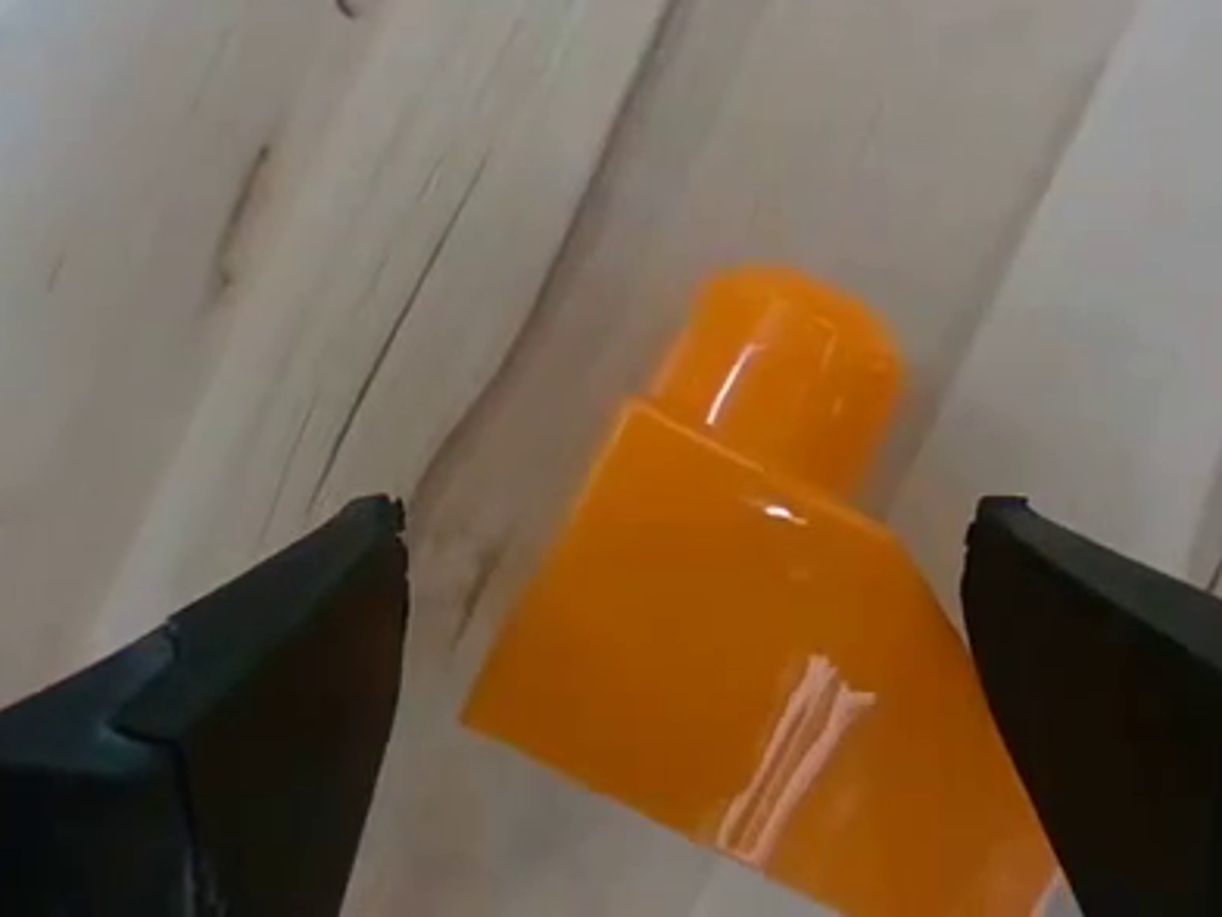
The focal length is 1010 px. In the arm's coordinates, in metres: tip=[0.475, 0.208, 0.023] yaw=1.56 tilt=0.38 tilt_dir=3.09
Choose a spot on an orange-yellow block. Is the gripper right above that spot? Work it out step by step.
Orange-yellow block: at (731, 672)
Where the gripper would land: (691, 541)
Gap right in the picture ≈ 0.003 m
Gap up in the picture ≈ -0.010 m
Picture right, in the arm's axes = (cos(yaw), sin(yaw)) = (cos(1.56), sin(1.56)) = (0.011, 1.000)
Picture up, in the arm's axes = (-sin(yaw), cos(yaw)) = (-1.000, 0.011)
Move = gap right * picture right + gap up * picture up = 0.003 * (0.011, 1.000) + (-0.010) * (-1.000, 0.011) = (0.010, 0.003) m
Target = tip + move = (0.475, 0.208) + (0.010, 0.003) = (0.485, 0.211) m
Length of the move = sqrt(0.010^2 + 0.003^2) = 0.010 m
Lined up (within 0.02 m)? 0.010 < 0.02, so yes
